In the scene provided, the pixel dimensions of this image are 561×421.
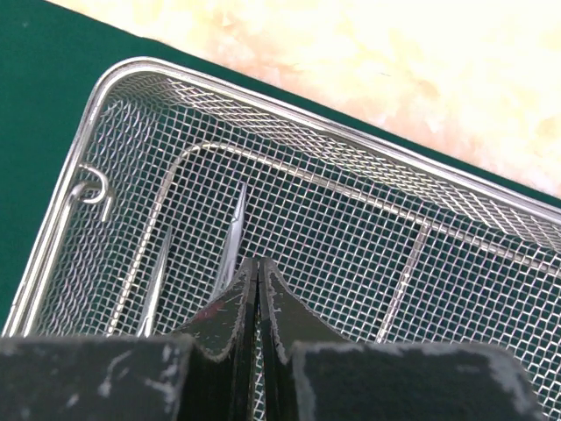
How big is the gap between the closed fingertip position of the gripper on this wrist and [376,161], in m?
0.078

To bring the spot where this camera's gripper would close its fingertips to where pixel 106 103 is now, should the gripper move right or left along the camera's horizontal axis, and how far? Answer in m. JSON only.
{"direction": "left", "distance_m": 0.072}

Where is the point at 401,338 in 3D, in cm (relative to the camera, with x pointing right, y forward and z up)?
(7.1, 22.6, -7.6)

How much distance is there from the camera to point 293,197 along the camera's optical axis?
0.231 meters

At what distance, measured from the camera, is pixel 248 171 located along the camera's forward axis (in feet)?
0.765

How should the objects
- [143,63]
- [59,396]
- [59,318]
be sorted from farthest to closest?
[59,318] > [143,63] > [59,396]

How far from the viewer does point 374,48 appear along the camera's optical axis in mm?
232

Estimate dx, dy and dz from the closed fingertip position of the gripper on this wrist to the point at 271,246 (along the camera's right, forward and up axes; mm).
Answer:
(3, 83, -1)

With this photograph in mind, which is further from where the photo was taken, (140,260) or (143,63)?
(140,260)

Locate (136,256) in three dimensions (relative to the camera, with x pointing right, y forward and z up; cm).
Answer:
(-9.0, 23.4, -2.9)

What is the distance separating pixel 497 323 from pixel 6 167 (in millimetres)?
320

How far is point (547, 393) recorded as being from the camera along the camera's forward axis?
22.2 centimetres

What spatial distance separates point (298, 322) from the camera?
3.29 inches

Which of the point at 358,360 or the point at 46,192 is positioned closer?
the point at 358,360

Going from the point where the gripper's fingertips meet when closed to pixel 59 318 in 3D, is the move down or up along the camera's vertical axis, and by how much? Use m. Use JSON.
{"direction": "down", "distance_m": 0.038}

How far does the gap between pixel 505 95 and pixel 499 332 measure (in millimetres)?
140

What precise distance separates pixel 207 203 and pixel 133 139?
0.057 metres

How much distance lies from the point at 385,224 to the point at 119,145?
157 mm

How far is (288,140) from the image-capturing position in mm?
219

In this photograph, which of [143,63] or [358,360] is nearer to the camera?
[358,360]

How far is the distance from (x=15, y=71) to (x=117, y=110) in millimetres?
120

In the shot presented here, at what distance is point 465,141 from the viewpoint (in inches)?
8.97

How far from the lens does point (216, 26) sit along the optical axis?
9.34 inches

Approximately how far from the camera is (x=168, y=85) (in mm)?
188

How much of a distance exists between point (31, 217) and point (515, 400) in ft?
0.908

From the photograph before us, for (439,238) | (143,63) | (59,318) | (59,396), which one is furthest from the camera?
(439,238)

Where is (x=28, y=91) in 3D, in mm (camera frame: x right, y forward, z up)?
(-165, 242, 78)
